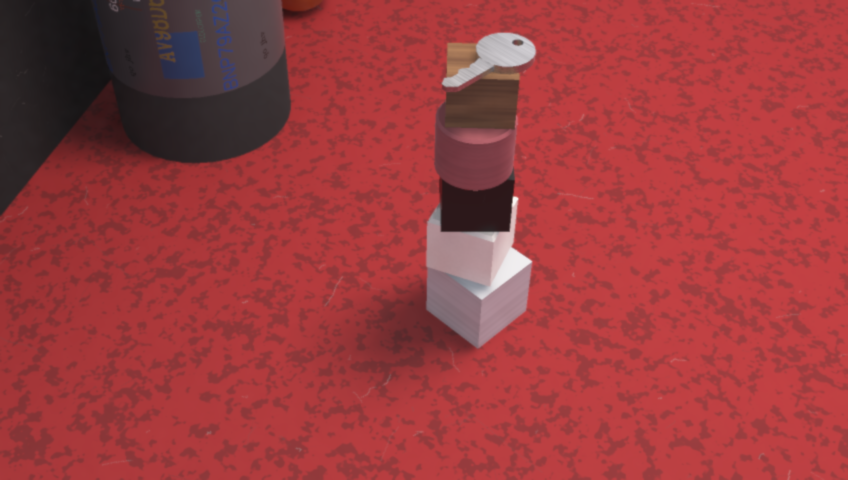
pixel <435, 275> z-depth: 415 millimeters
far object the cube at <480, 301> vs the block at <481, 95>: the cube
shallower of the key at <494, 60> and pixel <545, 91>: the key at <494, 60>
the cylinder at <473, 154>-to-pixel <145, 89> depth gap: 124 millimeters
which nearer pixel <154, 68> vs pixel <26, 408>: pixel <26, 408>
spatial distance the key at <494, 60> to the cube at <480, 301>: 104 millimeters
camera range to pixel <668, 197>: 488 millimeters
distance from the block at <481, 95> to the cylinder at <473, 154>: 21 millimeters
